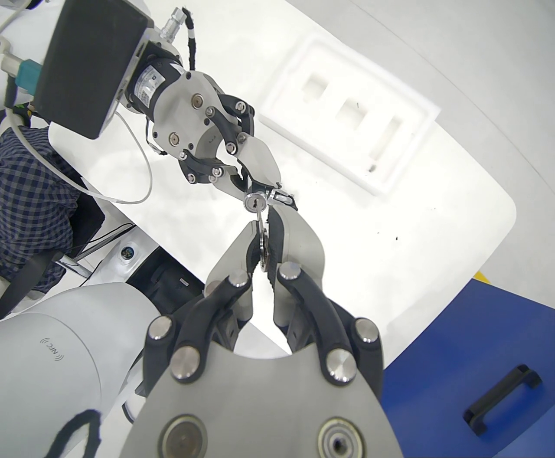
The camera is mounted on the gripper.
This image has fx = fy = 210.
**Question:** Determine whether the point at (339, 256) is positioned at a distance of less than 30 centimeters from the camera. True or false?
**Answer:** false

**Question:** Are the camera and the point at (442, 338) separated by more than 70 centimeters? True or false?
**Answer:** false

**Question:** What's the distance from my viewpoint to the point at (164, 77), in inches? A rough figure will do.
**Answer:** about 7 inches

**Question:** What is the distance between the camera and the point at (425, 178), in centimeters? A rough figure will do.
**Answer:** about 44 centimeters

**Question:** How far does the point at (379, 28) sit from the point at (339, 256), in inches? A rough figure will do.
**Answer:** about 49 inches

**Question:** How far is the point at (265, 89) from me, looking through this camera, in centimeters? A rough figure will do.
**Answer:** about 44 centimeters

